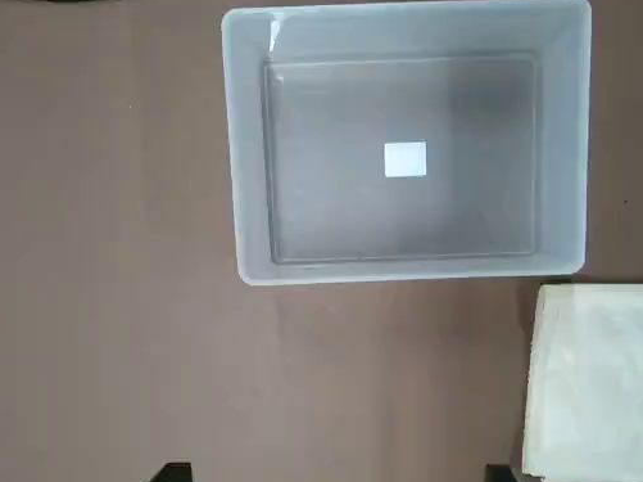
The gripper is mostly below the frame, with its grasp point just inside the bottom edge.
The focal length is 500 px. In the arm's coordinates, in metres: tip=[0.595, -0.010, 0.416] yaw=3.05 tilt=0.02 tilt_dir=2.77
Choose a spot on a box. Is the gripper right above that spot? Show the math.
Box: at (248, 163)
Going straight down, the gripper lands at: (361, 306)
Offset right in the image: about -0.109 m
Offset up in the image: about 0.151 m
Image right, in the arm's axes = (cos(yaw), sin(yaw)) = (cos(3.05), sin(3.05)) = (-0.996, 0.091)
Image up, in the arm's axes = (-sin(yaw), cos(yaw)) = (-0.091, -0.996)
Move = offset right * image right + offset up * image up = -0.109 * (-0.996, 0.091) + 0.151 * (-0.091, -0.996) = (0.095, -0.160) m
New position = tip + move = (0.595, -0.010) + (0.095, -0.160) = (0.690, -0.170) m
Distance to move = sqrt(0.095^2 + (-0.160)^2) = 0.186 m
Lined up (within 0.02 m)? 0.186 >= 0.02, so no
